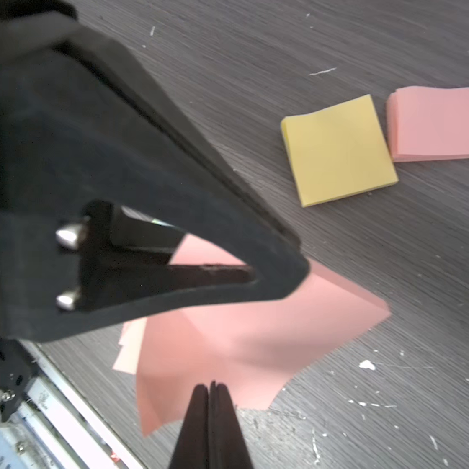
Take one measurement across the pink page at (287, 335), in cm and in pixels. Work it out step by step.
Physical size: about 9.7 cm
Endpoints: (136, 387), (384, 302)
Size in pixels = sqrt((384 - 136)^2 + (387 - 302)^2) = 262 px
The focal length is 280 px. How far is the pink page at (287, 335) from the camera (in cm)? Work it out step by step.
Depth = focal length * physical size / size in pixels = 280 * 9.7 / 262 = 10.4 cm
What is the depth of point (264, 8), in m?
0.276
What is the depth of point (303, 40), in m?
0.263
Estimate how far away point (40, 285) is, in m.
0.064
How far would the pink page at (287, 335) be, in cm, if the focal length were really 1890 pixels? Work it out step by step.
Depth = focal length * physical size / size in pixels = 1890 * 9.7 / 262 = 70.0 cm
